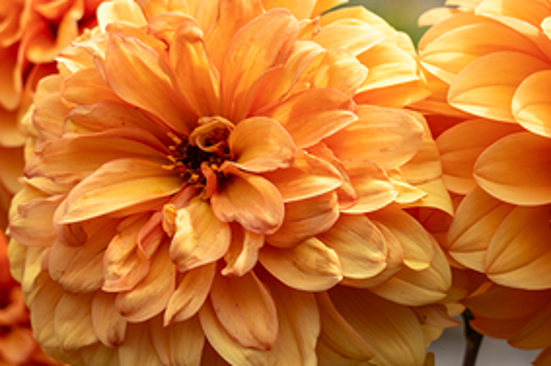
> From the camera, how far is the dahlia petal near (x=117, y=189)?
Looks like 284 millimetres.
